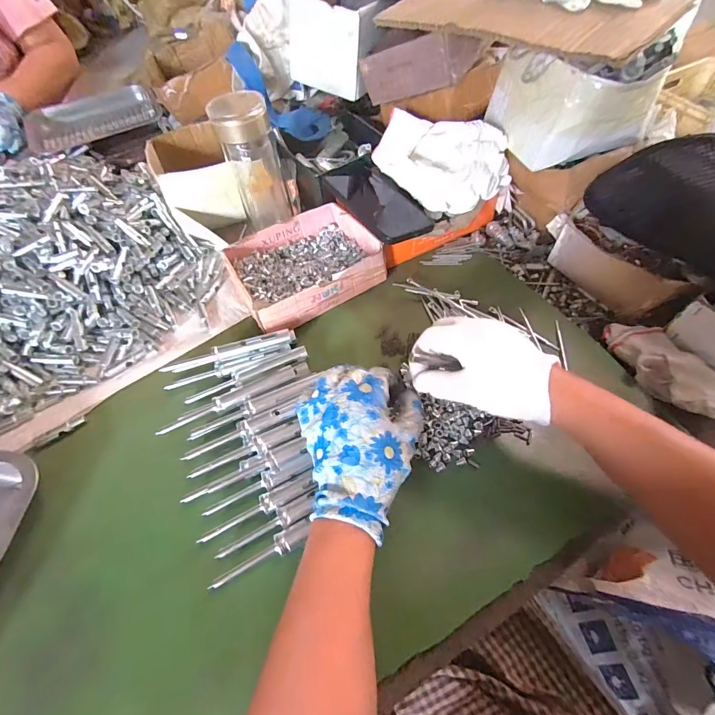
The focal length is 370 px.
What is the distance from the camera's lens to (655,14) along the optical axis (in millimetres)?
347

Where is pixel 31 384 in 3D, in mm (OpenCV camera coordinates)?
(-386, 32, 435)

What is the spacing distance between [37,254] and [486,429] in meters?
0.579

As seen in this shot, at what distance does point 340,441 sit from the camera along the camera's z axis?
0.283 meters

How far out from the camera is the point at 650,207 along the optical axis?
393mm

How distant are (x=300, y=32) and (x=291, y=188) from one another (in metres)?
0.205

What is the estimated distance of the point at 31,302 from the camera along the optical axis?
1.469 feet

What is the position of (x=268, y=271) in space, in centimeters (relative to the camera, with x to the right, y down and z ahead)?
(-11.7, -11.4, 48.4)

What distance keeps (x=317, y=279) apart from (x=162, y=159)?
35.3 centimetres

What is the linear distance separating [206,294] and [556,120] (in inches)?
17.97

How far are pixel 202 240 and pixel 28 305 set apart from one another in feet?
0.741

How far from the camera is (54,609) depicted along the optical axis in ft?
1.027

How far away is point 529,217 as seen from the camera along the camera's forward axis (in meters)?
0.501

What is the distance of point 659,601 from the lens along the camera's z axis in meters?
0.388

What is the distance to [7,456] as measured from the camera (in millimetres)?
353

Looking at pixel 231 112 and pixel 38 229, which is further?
pixel 38 229

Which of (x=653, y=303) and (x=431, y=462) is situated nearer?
(x=431, y=462)

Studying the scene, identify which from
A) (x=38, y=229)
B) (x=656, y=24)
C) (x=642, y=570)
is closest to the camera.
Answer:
(x=656, y=24)

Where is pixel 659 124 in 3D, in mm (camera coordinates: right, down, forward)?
(707, -544, 858)

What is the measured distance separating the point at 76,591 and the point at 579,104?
65.3cm

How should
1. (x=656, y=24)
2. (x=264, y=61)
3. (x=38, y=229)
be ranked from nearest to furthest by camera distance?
(x=656, y=24), (x=38, y=229), (x=264, y=61)

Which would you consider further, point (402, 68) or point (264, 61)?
point (264, 61)

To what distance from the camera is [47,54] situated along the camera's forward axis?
81.2 cm
